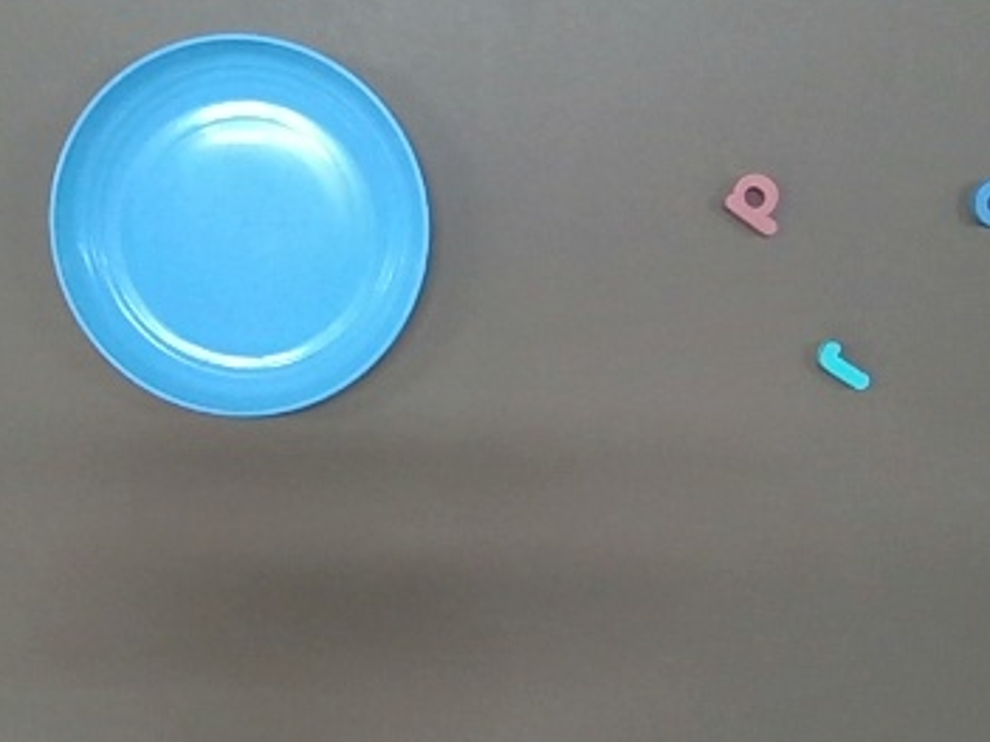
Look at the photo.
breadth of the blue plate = 19.6 cm
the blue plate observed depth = 58.4 cm
